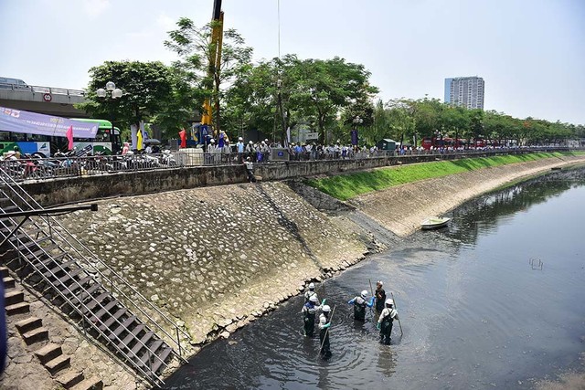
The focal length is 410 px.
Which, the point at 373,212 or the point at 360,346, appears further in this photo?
the point at 373,212

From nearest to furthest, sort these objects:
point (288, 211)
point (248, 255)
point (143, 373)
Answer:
point (143, 373)
point (248, 255)
point (288, 211)

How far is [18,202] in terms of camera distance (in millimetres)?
15914

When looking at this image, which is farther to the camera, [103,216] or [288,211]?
[288,211]

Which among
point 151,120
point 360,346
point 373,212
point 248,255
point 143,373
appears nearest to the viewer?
point 143,373

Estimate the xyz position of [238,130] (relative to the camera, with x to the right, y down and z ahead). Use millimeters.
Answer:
(-8647, -10319, 65000)

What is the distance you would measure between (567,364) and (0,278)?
18.2m

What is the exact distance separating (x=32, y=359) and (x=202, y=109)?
26.0 metres

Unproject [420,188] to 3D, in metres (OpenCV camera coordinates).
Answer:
(15.87, -0.80, 50.88)

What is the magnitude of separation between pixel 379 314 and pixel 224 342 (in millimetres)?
7365

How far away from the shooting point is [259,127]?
191 ft

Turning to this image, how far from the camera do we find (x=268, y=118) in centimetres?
5394

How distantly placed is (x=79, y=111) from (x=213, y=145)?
29.2 m

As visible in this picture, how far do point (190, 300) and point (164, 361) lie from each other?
11.9ft

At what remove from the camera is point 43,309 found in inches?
497

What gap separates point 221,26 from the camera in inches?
1259

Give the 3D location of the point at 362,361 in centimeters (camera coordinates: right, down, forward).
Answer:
(260, 619, 1522)

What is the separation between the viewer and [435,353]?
15.8 m

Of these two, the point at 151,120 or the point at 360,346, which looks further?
the point at 151,120

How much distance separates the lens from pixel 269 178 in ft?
108

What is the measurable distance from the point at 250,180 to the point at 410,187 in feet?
82.9

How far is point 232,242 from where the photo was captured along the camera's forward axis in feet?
73.5

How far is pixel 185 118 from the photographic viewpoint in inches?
1618
